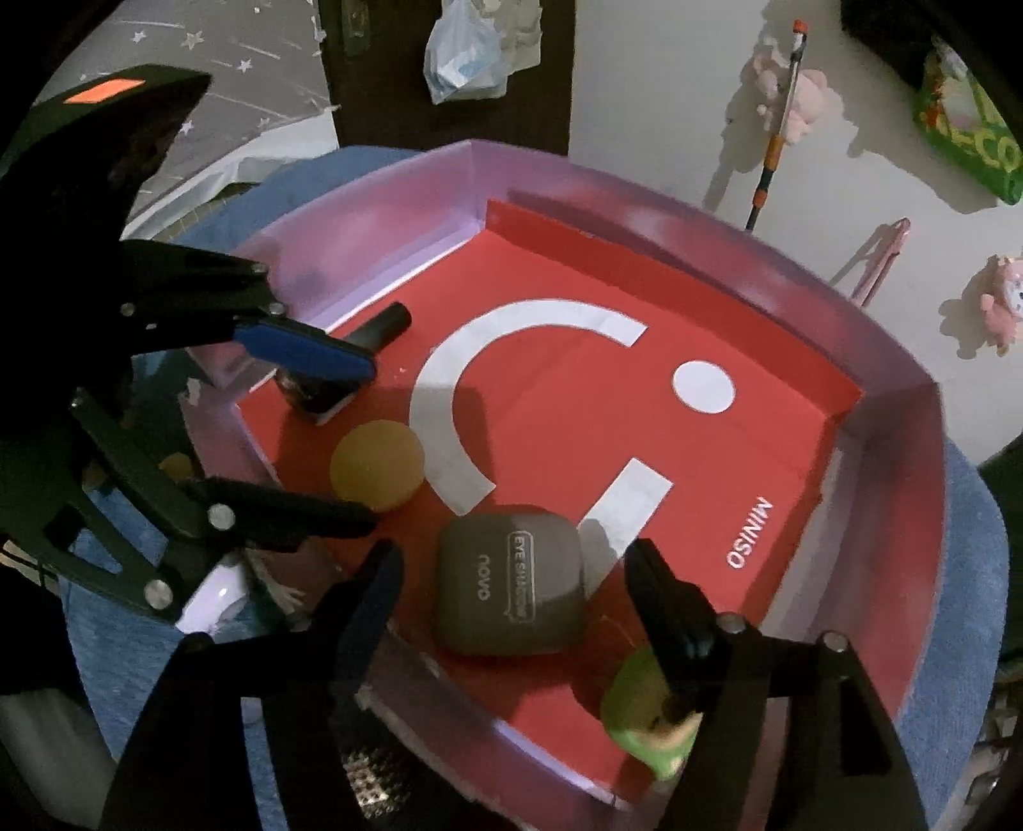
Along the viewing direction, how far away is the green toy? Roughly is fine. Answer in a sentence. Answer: From the lens, the green toy is about 8 cm away.
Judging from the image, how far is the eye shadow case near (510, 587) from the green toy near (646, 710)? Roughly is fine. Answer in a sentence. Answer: The estimated distance from the green toy to the eye shadow case is 6 cm.
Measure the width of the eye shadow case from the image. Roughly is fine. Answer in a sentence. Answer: A grasp on the eye shadow case requires a jaw opening of about 5 cm.
